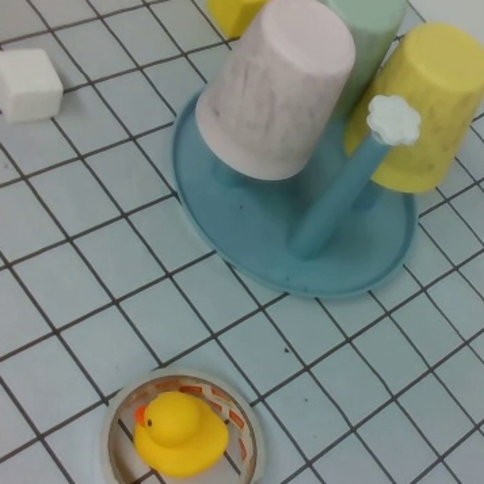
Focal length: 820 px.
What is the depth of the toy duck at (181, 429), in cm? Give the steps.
Physical size ≈ 4.4 cm
Opposite edges: (147, 462), (207, 406)
Size in the image = √((207 − 147)² + (462 − 406)²) = 82 px
Distance = focal length × physical size ÷ size in the image = 820 × 4.4 ÷ 82 = 44.0 cm
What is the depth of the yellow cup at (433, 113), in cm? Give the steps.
Physical size ≈ 6.6 cm
Opposite edges: (372, 83), (467, 130)
Size in the image = √((467 − 372)² + (130 − 83)²) = 106 px
Distance = focal length × physical size ÷ size in the image = 820 × 6.6 ÷ 106 = 51.1 cm
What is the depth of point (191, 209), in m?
0.540
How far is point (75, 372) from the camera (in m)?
0.462
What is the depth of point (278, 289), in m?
0.540
